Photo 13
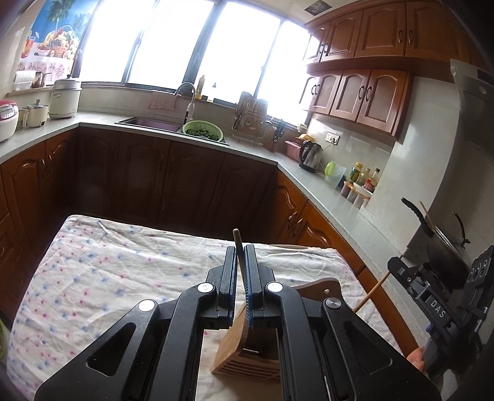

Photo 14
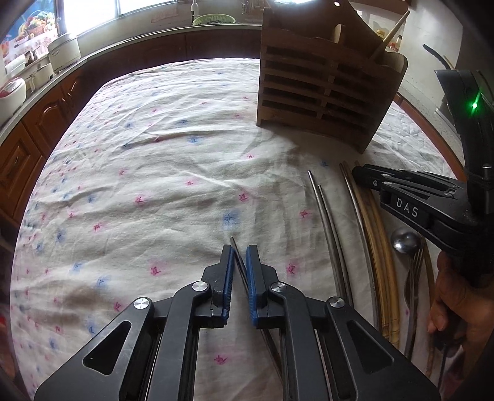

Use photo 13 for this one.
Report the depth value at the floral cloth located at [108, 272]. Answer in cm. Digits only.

26.4

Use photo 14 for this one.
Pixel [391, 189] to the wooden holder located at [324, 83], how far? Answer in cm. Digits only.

11.9

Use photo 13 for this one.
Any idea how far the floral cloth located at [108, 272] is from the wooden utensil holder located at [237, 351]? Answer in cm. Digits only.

26.5

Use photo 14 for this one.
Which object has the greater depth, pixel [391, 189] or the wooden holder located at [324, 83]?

wooden holder located at [324, 83]

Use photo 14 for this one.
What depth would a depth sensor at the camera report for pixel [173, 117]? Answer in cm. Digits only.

21.1

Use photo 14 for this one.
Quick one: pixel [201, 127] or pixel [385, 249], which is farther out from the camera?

pixel [201, 127]

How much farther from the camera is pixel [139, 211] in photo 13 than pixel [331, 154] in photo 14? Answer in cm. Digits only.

109.1

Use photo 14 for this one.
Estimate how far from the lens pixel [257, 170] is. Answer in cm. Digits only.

16.6

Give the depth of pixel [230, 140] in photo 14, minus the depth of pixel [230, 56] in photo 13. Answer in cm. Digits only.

-126.9

